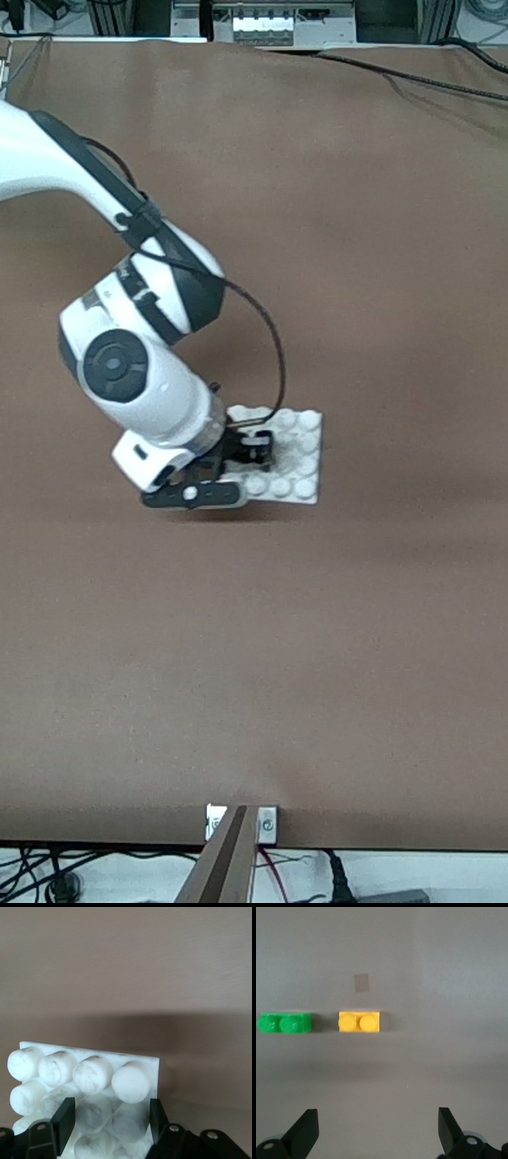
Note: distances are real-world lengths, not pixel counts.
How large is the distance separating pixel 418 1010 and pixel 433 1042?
0.207 feet

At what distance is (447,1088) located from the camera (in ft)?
1.231

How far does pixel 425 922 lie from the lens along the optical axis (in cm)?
33.0

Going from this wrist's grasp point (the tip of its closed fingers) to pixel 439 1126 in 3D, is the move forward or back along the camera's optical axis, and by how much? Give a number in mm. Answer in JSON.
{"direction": "back", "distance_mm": 23}

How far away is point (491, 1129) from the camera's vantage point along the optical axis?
15.30 inches

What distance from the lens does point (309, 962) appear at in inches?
13.41

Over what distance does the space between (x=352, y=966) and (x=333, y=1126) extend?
29.5 cm

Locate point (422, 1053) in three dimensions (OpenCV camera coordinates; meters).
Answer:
(0.074, 0.038, 0.365)

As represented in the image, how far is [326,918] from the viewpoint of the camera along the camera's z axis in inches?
12.98

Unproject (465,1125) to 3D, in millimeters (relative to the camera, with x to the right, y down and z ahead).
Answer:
(163, 182, 387)

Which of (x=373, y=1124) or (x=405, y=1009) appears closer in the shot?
(x=405, y=1009)

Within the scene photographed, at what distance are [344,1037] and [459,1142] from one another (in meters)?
0.282

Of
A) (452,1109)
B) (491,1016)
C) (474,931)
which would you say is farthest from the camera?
(452,1109)

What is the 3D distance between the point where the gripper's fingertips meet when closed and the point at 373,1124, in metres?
0.248

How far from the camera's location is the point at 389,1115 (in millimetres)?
383

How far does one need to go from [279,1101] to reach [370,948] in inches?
12.43

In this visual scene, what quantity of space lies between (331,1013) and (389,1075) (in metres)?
0.151

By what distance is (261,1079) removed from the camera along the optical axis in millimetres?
370

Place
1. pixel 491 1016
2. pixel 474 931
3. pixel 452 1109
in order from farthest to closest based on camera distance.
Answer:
pixel 452 1109 > pixel 491 1016 > pixel 474 931

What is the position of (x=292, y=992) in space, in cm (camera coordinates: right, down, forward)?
(-15.1, -6.8, 34.8)

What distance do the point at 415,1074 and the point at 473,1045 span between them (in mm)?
119

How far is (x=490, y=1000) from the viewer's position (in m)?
0.350

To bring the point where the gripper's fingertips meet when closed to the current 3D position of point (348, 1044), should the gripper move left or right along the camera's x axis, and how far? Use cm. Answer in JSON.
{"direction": "left", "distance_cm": 5.6}

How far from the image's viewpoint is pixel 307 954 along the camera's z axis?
0.338 metres

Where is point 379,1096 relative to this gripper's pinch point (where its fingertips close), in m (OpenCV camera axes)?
(-0.002, 0.054, 0.213)

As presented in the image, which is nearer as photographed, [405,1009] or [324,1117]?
[405,1009]

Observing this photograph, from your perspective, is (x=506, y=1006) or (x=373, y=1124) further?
(x=373, y=1124)
